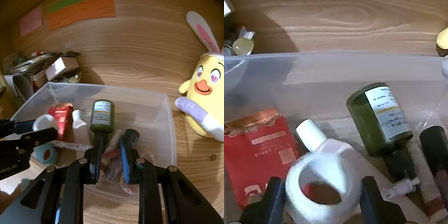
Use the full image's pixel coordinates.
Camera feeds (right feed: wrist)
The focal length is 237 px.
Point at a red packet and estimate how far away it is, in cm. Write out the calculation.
Location: (254, 152)
Opposite edges: (226, 168), (296, 144)
Size in pixels = sqrt((296 - 226)**2 + (168 - 144)**2) = 74 px
Real size ~ 5.5 cm
Depth = focal length * real size / size in pixels = 237 * 5.5 / 74 = 17.6 cm
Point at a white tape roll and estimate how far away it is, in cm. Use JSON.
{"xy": [319, 194], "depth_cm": 12.0}
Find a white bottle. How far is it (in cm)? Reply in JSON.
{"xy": [312, 133], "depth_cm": 18.8}
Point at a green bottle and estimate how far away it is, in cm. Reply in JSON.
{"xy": [381, 114], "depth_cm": 17.8}
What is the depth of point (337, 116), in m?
0.232
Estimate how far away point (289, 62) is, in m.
0.173
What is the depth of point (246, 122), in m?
0.178
